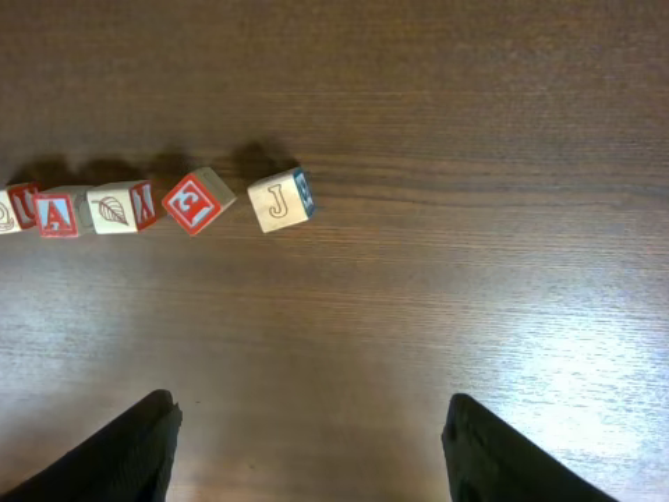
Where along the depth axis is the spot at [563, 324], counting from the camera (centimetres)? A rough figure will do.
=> I'd say 31 cm.
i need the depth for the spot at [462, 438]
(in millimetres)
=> About 86 mm from the camera.
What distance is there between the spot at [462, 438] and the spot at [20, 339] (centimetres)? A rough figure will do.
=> Roughly 41 cm.
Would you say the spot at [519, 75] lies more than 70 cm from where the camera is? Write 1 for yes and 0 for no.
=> 0
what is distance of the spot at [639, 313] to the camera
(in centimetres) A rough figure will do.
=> The depth is 30 cm.
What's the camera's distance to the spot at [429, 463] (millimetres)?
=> Maybe 363 mm.
